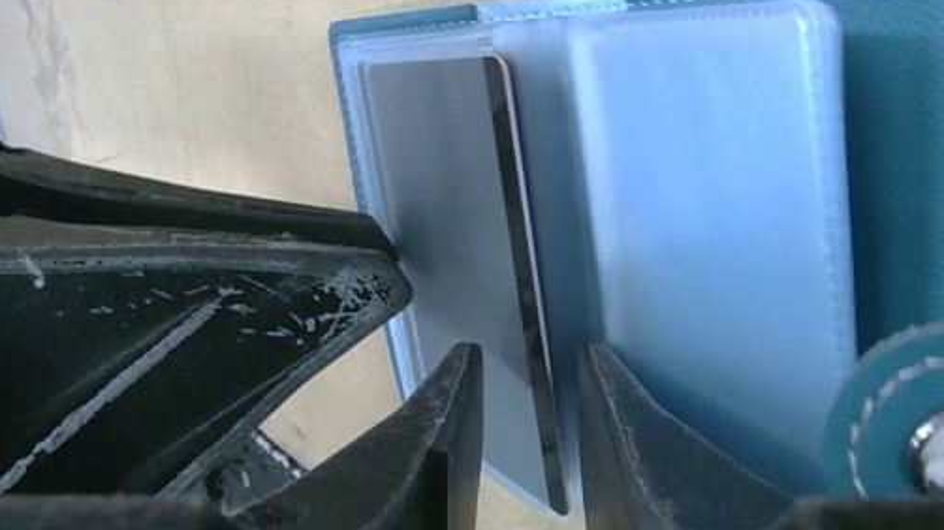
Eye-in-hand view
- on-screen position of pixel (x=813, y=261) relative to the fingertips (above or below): above
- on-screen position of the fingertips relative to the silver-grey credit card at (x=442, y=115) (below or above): below
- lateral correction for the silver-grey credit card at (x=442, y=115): 16 millimetres to the left
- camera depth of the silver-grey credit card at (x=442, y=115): 155 millimetres
